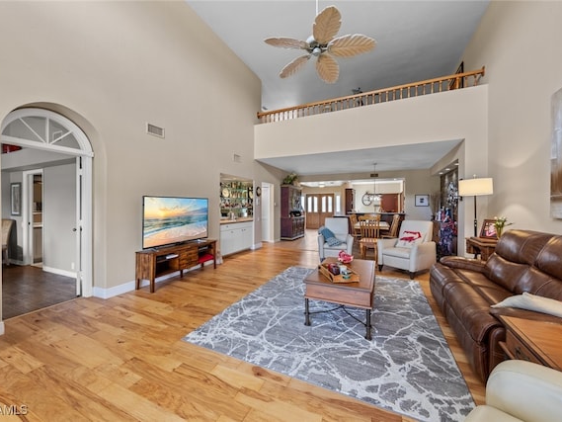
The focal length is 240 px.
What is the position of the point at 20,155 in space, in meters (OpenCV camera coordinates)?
(-4.86, -1.03, 4.28)

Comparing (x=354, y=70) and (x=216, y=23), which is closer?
(x=216, y=23)

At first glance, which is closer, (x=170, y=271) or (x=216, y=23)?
(x=170, y=271)

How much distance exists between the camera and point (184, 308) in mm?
2849

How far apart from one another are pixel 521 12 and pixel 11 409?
6437mm

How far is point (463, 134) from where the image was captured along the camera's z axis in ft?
14.8

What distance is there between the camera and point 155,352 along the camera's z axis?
6.56ft

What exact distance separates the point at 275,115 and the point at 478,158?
4.83m

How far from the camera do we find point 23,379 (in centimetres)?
165

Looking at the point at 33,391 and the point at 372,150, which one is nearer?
the point at 33,391

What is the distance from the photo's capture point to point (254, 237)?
6779 mm

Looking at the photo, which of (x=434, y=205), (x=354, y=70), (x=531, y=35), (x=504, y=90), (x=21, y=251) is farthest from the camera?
(x=434, y=205)

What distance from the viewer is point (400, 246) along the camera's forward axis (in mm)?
4563

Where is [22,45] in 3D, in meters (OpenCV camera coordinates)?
(-2.69, -1.71, 2.39)

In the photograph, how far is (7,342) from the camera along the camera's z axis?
209 centimetres

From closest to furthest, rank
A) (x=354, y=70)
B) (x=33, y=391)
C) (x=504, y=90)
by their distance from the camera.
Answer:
(x=33, y=391) < (x=504, y=90) < (x=354, y=70)

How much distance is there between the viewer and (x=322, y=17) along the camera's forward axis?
2.33m

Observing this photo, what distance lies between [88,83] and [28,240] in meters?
3.70

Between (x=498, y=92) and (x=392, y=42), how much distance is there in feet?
8.62

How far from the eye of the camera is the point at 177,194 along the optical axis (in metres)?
4.22

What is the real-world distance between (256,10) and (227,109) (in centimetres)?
193

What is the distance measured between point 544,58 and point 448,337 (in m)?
3.23

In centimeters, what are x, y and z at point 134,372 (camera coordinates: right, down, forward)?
(-111, 122, 176)
